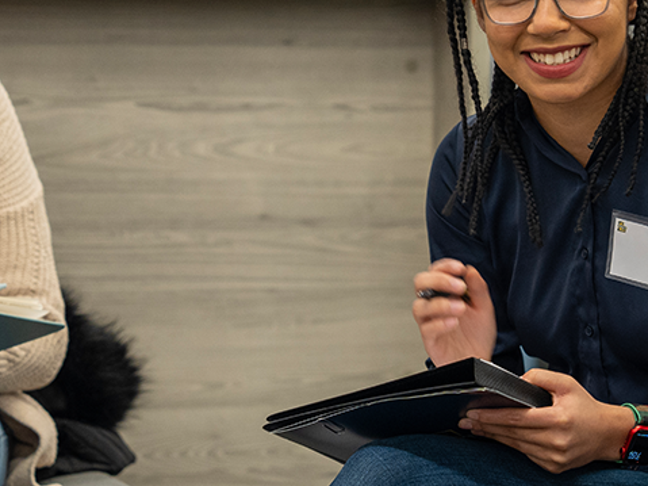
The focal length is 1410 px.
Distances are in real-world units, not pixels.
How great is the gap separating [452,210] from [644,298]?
271 mm

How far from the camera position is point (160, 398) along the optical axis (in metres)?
2.51

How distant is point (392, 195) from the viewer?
2528 millimetres

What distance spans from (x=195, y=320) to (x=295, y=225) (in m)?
0.24

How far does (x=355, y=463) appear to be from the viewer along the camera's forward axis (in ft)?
4.33

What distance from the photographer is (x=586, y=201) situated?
1.46 m

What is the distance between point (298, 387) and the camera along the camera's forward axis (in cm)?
254

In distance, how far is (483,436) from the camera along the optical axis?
1.34m

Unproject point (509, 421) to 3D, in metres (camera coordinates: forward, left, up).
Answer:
(1.28, -0.17, -0.16)

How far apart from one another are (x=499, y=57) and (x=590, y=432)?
431 millimetres

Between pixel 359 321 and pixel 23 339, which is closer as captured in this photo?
pixel 23 339

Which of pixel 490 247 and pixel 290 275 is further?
pixel 290 275

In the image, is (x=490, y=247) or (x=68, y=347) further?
(x=68, y=347)

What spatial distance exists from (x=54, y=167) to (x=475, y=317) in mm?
1133

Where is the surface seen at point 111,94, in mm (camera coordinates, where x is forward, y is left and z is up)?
(2459, 365, 257)

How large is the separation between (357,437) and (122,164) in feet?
3.95

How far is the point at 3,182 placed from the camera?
1.97 meters

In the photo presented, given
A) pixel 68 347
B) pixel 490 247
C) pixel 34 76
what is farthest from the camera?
pixel 34 76

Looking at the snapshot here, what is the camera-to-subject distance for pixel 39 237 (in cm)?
196

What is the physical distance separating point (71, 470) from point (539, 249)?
0.82 meters

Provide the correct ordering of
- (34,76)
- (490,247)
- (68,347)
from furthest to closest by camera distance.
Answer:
(34,76)
(68,347)
(490,247)

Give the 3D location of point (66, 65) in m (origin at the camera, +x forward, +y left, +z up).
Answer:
(2.44, 0.44, 0.30)

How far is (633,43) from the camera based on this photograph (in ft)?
4.86
